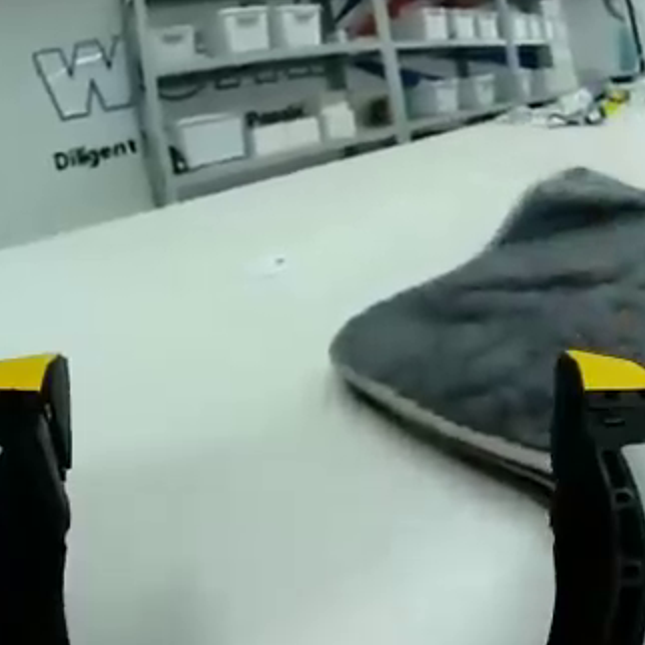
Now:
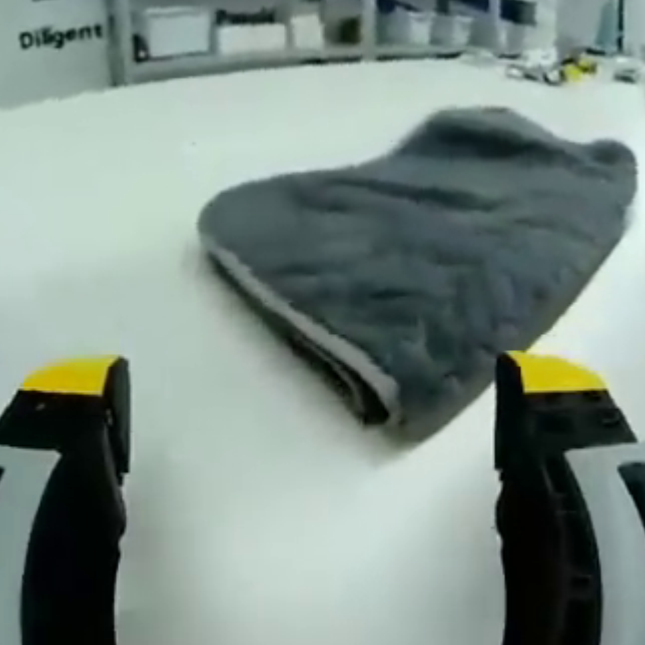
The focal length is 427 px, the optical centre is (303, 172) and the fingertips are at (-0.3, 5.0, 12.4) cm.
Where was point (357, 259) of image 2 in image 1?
[519, 366]
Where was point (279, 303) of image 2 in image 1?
[461, 430]
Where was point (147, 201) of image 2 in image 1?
[253, 333]
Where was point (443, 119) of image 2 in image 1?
[536, 196]
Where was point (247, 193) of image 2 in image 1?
[379, 317]
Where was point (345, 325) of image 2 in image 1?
[537, 437]
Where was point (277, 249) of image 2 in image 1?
[432, 372]
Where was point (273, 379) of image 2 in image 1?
[468, 504]
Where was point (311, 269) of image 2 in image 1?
[481, 388]
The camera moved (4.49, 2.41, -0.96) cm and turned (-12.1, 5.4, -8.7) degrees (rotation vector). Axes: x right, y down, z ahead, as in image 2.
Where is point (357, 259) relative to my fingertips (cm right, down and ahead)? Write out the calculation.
Same point in image 1: (519, 366)
Lens distortion: too large to triangulate
Estimated depth ≈ 19.5 cm
Right of the camera = (x − centre x) × depth / focal length = (357 − 303) × 19.5 / 427 = 2.5 cm
Down from the camera = (y − centre y) × depth / focal length = (259 − 172) × 19.5 / 427 = 4.0 cm
From the fingertips = (right, down, depth) − fingertips = (2.5, 4.0, 19.5) − (-0.3, 5.0, 12.4) = (2.8, -1.0, 7.1) cm
Would the fingertips close on that exact spot? no
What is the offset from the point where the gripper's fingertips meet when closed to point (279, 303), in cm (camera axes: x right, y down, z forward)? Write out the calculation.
Same point in image 1: (461, 430)
Lens distortion: too large to triangulate
Estimated depth ≈ 17.3 cm
Right of the camera ≈ -1.0 cm
Down from the camera ≈ 5.5 cm
From the fingertips = (right, down, depth) − fingertips = (-1.0, 5.5, 17.3) − (-0.3, 5.0, 12.4) = (-0.7, 0.5, 4.9) cm
Would the fingertips close on that exact spot? no
